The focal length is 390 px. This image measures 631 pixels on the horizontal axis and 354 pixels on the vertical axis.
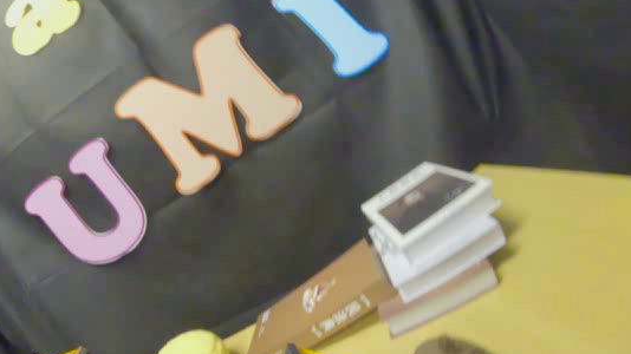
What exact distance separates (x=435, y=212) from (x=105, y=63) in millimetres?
836

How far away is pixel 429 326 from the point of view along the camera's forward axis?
490 mm

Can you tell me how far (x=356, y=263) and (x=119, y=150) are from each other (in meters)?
0.629

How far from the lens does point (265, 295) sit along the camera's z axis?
935mm

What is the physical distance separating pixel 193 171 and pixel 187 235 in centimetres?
18.2

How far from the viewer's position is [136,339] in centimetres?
88.5

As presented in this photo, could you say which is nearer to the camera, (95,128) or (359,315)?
(359,315)

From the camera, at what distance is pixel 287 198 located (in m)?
0.929

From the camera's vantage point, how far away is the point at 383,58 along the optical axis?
941 millimetres

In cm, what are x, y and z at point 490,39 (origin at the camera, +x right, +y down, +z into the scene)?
(54.1, -44.5, 97.6)

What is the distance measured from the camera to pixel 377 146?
952 mm

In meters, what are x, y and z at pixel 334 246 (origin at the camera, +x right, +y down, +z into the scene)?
(0.053, 0.193, 0.953)

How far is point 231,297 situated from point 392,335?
0.536 m

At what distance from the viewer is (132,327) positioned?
882 millimetres

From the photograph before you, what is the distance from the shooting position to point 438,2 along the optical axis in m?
0.944

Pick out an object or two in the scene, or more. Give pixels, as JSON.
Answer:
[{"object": "yellow table", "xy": [619, 283]}]

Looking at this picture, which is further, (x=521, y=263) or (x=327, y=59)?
(x=327, y=59)
